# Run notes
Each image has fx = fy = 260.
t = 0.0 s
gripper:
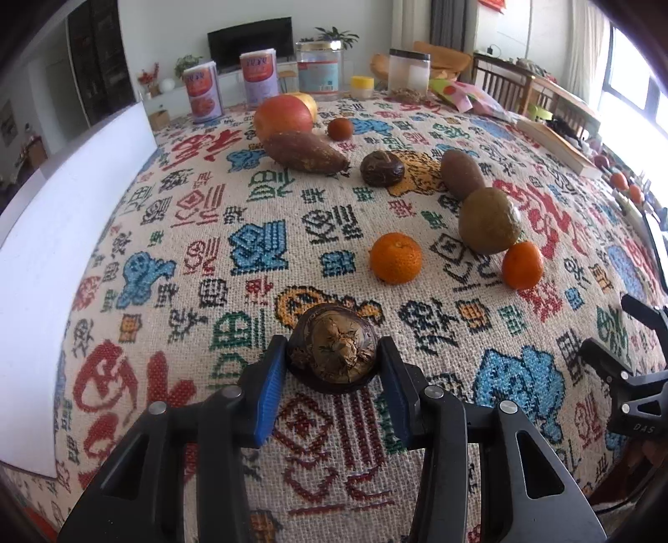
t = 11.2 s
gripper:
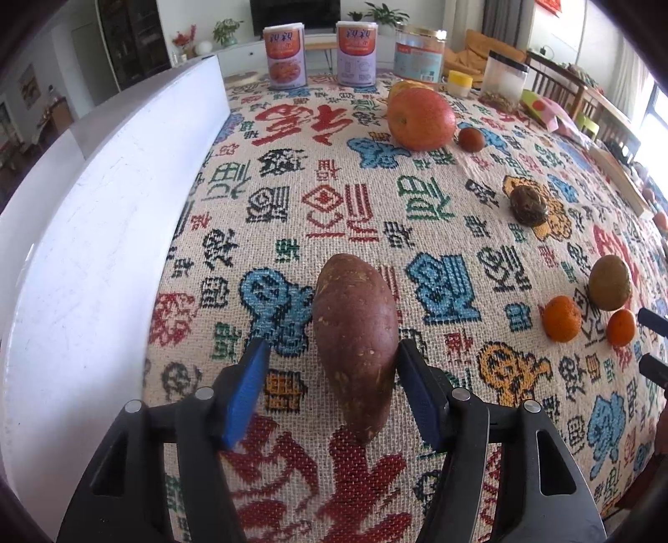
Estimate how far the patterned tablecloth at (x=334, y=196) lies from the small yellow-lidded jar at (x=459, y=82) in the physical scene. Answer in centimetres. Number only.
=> 37.9
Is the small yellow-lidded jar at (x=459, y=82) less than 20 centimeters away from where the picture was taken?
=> no
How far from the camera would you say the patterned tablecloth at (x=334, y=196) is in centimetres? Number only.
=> 19.3
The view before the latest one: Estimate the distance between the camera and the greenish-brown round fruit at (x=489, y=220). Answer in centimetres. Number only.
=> 14.0
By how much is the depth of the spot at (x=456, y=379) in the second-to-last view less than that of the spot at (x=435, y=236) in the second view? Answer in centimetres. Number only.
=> 5.5
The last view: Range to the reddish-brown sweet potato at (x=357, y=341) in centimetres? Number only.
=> 9.9
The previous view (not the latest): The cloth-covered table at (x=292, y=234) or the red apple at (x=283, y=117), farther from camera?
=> red apple
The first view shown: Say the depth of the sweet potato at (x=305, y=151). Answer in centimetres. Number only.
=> 21.1
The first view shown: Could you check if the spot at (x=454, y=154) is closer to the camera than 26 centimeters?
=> yes
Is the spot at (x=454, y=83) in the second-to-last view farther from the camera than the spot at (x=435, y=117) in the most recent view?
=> yes
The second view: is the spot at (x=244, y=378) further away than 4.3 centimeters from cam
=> yes
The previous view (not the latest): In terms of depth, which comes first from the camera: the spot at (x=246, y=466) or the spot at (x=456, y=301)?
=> spot at (x=246, y=466)
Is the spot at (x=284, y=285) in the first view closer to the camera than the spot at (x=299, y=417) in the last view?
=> no
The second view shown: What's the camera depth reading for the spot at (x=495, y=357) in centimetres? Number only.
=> 12.5
